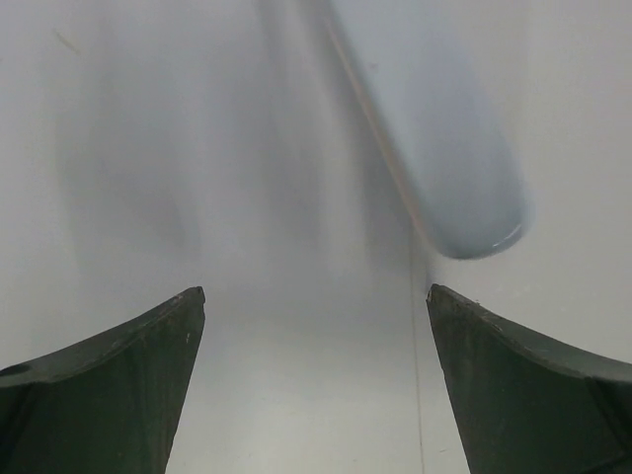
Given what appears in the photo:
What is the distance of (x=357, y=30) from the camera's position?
141 mm

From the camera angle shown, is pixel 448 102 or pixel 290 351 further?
pixel 290 351

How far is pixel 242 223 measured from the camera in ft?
0.519

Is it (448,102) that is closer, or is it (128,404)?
(128,404)

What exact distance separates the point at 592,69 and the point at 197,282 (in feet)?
0.557

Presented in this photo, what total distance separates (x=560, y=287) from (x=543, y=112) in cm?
6.6

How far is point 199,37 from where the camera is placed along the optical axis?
0.488ft

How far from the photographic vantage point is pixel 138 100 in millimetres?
156

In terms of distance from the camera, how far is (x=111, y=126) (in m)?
0.159

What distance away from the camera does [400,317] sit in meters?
0.155

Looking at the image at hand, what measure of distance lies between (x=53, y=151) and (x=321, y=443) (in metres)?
0.171

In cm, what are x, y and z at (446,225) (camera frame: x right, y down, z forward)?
(4.9, -0.6, 14.8)

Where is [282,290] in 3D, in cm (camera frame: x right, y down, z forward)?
(-1.5, 2.1, 16.0)

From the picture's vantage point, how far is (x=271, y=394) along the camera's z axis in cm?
16.7

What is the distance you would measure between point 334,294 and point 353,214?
1.32 inches

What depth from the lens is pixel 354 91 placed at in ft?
0.474

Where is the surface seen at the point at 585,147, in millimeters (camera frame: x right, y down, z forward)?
(96, -33, 137)

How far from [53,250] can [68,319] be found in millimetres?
32

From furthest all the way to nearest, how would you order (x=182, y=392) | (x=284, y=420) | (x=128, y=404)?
(x=284, y=420) → (x=182, y=392) → (x=128, y=404)

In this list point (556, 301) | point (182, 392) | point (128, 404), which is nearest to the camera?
point (128, 404)

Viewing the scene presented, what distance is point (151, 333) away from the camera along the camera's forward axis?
102 millimetres

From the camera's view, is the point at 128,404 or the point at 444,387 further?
the point at 444,387

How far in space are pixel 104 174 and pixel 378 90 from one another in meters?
0.118
